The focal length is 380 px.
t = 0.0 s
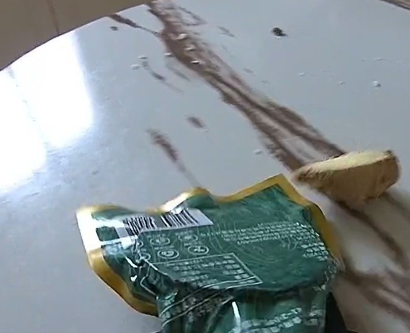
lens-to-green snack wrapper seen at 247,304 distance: 8.3 centimetres
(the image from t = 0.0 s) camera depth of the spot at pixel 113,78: 22.4 centimetres
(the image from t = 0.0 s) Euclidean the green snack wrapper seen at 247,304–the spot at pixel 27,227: 11.3 centimetres
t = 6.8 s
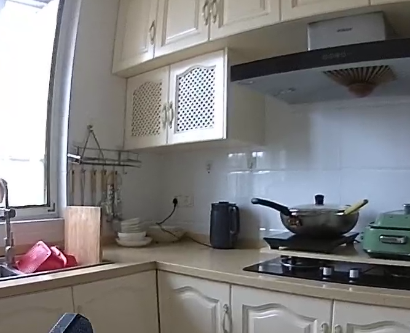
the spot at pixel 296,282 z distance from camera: 111.3 centimetres
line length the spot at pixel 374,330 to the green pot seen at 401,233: 29.6 centimetres
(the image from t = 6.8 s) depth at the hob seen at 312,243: 124.0 centimetres
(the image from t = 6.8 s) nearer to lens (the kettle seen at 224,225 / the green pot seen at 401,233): the green pot
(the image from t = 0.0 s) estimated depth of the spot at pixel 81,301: 12.7 centimetres
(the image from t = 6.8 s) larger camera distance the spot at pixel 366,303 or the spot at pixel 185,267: the spot at pixel 185,267
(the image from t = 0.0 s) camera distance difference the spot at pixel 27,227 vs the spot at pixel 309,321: 7.2 centimetres
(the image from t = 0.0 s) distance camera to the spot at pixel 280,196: 11.6 centimetres
